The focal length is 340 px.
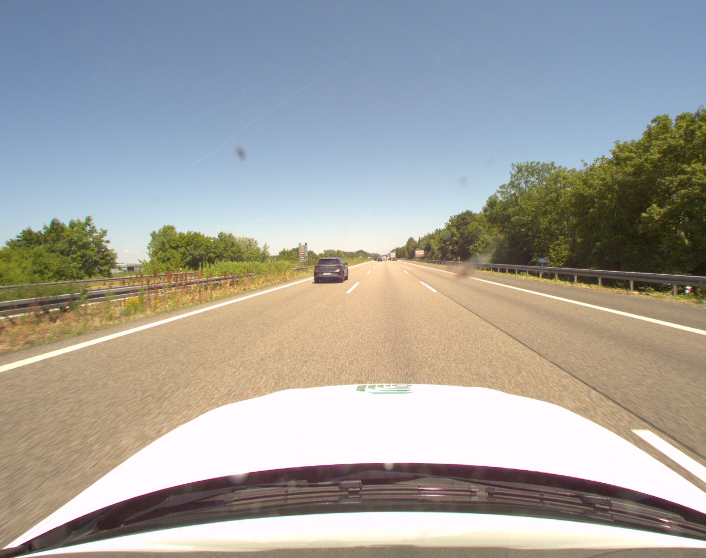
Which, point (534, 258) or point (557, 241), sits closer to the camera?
point (557, 241)

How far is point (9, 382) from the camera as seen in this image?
15.8 ft

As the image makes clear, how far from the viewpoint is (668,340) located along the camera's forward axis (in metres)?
5.56

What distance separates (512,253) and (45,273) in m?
44.5

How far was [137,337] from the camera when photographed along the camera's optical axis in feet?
24.1

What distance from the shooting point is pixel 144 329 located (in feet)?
27.1

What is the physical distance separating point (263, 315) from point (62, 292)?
4960 millimetres

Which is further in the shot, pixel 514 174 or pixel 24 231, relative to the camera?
pixel 24 231

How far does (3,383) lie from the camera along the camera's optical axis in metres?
4.80

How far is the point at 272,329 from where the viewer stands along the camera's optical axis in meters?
7.59

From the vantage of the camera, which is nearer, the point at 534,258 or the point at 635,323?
the point at 635,323

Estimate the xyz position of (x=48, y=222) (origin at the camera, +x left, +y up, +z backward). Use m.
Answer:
(31.24, 5.86, -37.98)

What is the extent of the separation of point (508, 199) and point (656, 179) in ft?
57.4

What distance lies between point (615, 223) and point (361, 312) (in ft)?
52.8

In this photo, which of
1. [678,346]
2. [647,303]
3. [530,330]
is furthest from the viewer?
[647,303]

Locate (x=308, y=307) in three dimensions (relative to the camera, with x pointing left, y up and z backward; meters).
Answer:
(1.31, -0.84, -10.82)

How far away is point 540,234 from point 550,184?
13.6ft

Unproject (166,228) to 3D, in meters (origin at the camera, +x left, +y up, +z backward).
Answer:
(34.15, 9.41, -66.42)

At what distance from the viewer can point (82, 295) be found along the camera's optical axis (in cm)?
977

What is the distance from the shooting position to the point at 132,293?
10427 millimetres

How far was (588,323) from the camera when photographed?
23.2 ft

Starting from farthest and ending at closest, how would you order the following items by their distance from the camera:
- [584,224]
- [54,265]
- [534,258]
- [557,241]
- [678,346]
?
[54,265]
[534,258]
[557,241]
[584,224]
[678,346]

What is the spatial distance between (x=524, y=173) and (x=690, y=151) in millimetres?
16746
